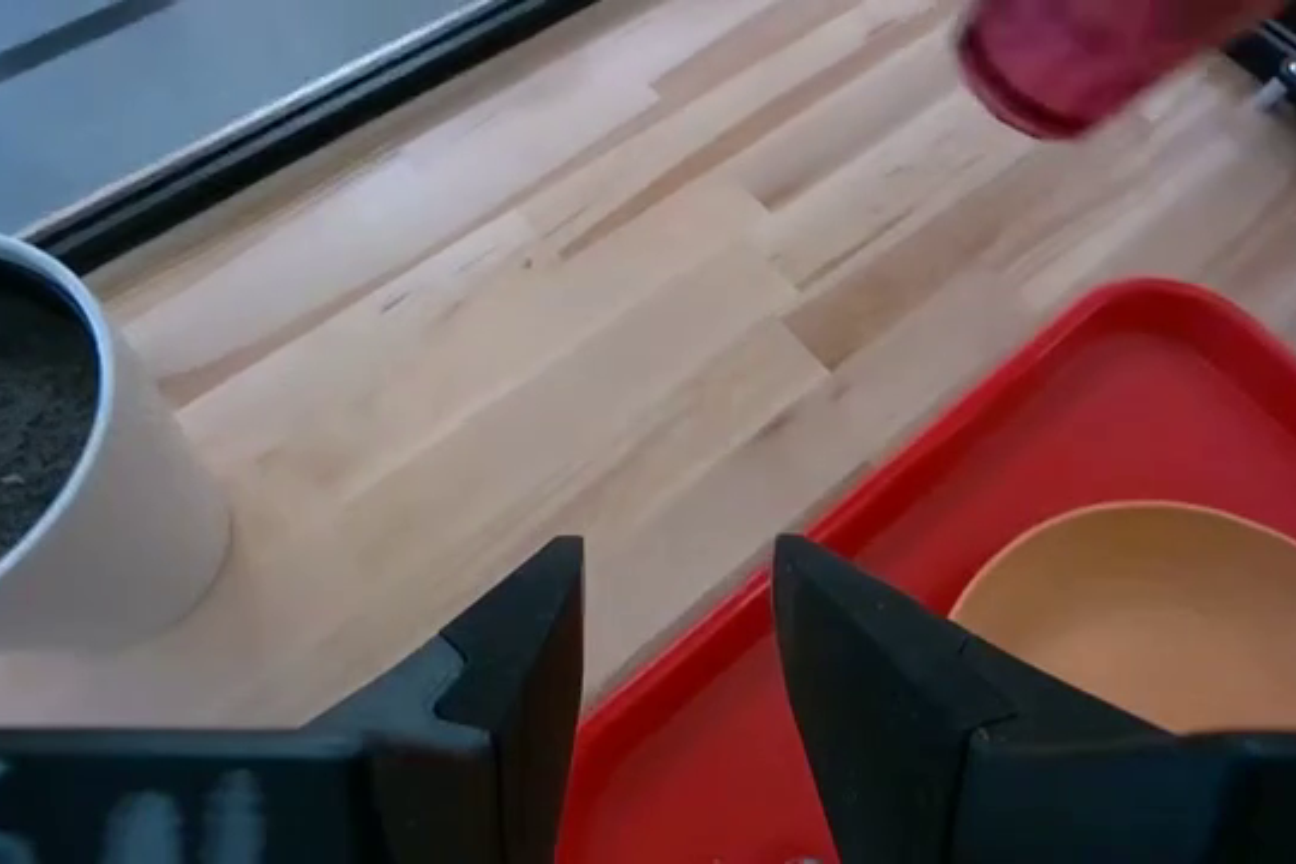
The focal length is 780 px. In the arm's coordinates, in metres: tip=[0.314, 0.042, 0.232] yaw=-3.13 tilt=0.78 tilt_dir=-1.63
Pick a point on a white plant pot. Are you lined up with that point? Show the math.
White plant pot: pixel (109, 572)
Going straight down, the gripper lands at: (603, 716)
Gap right in the picture ~ -0.168 m
Gap up in the picture ~ 0.037 m
Picture right, in the arm's axes = (cos(yaw), sin(yaw)) = (cos(-3.13), sin(-3.13)) = (-1.000, -0.012)
Picture up, in the arm's axes = (-sin(yaw), cos(yaw)) = (0.012, -1.000)
Move = gap right * picture right + gap up * picture up = -0.168 * (-1.000, -0.012) + 0.037 * (0.012, -1.000) = (0.168, -0.035) m
Target = tip + move = (0.314, 0.042) + (0.168, -0.035) = (0.482, 0.007) m
Distance to move = sqrt(0.168**2 + (-0.035)**2) = 0.172 m
Lined up (within 0.02 m)? 0.172 >= 0.02, so no
